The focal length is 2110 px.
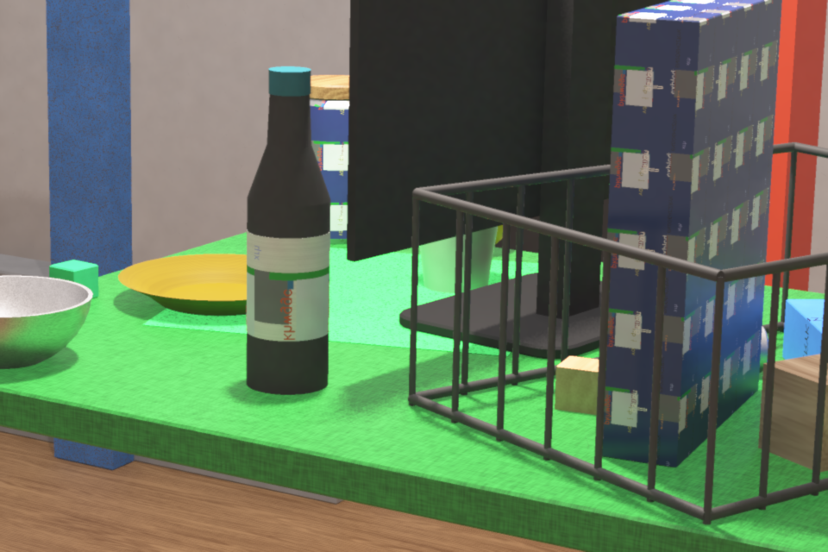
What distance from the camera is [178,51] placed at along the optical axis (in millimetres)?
4893

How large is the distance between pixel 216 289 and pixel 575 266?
31.5cm

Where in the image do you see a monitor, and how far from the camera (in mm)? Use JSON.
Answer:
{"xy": [484, 123], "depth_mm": 1622}

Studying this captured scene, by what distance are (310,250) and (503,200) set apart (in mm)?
221

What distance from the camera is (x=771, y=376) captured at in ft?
4.18

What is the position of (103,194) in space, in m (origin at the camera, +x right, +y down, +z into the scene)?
(-0.522, -0.137, 3.547)

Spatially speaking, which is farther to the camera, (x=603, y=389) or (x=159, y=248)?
(x=159, y=248)

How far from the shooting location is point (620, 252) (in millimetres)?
1296

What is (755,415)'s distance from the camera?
149.0 cm

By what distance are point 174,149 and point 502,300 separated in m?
3.62

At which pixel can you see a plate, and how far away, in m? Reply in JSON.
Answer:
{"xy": [192, 283], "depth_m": 1.817}

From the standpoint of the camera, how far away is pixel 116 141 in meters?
3.54

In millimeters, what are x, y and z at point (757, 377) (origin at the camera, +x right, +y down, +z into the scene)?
(252, 74, 1544)

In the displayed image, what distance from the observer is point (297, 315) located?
1.50 m

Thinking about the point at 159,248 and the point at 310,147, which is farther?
the point at 159,248

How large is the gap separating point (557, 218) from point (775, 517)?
461mm

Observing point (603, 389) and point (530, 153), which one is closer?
point (603, 389)

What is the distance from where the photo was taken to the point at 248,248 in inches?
59.36

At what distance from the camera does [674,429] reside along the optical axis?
136.5 cm
